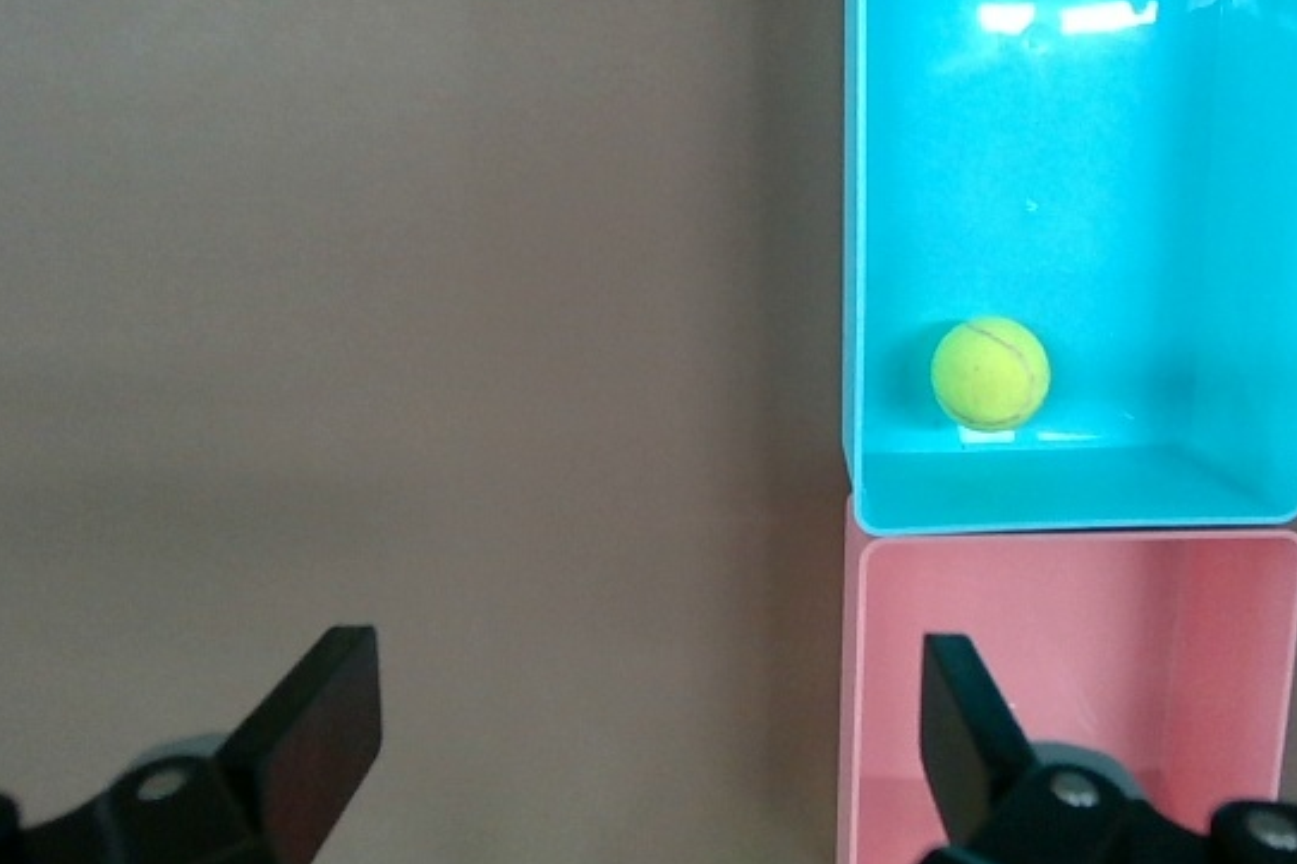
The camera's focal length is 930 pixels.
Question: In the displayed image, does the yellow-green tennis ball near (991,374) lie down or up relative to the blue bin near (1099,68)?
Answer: down

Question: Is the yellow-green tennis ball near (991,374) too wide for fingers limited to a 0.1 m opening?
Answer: no

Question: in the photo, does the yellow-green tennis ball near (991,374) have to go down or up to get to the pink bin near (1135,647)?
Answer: down

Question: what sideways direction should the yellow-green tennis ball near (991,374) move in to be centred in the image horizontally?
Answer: left

